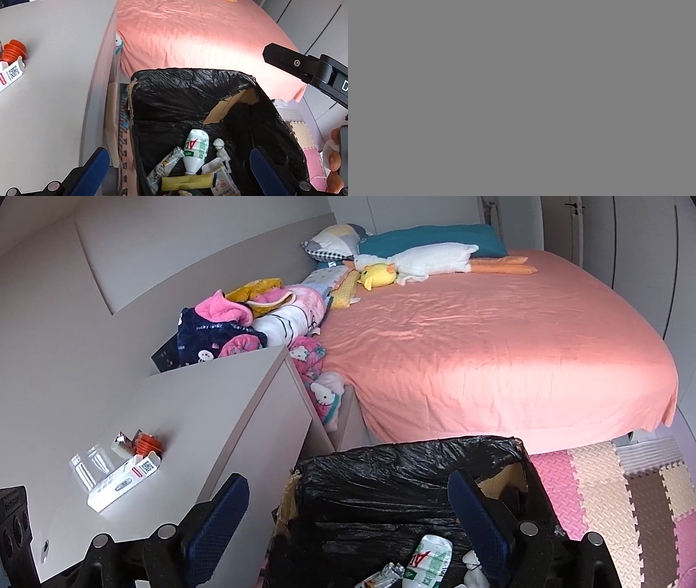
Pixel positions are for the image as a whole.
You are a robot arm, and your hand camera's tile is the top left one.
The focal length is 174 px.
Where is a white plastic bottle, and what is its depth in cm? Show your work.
Location: (195, 150)
Edge pixels: (183, 149), (206, 154)
Span in pixels = √((206 - 183)² + (154 - 149)²) = 24 px
Real span ≈ 6.6 cm
Depth = focal length × real span / span in pixels = 174 × 6.6 / 24 = 47.8 cm
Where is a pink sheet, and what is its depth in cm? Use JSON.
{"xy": [194, 32], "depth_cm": 89.2}
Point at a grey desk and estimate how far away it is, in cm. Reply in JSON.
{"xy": [39, 122], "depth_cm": 14.5}
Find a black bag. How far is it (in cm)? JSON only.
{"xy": [151, 105], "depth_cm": 39.5}
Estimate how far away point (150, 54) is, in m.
0.851
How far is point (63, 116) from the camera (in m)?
0.160
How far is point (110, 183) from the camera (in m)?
0.764
